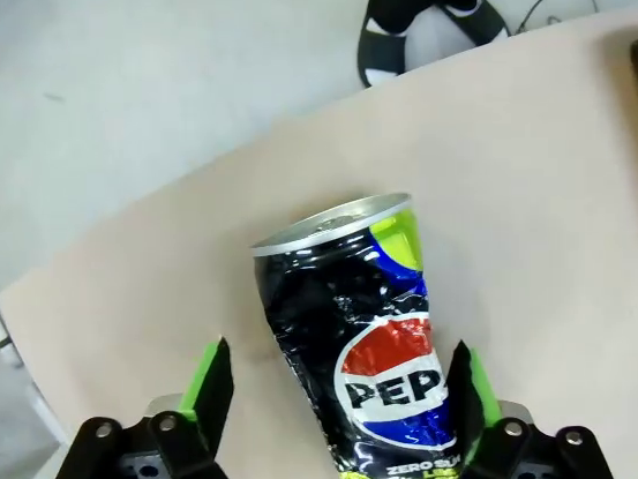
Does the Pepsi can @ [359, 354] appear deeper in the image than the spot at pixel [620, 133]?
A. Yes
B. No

B

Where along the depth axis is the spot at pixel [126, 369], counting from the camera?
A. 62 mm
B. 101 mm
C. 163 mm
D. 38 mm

C

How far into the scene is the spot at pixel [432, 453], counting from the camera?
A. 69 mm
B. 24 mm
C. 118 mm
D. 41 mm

C

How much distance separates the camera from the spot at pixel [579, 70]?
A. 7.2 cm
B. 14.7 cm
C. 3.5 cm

B

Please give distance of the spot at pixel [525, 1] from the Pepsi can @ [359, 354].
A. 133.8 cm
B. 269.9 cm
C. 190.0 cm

A

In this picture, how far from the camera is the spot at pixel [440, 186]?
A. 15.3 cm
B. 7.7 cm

A

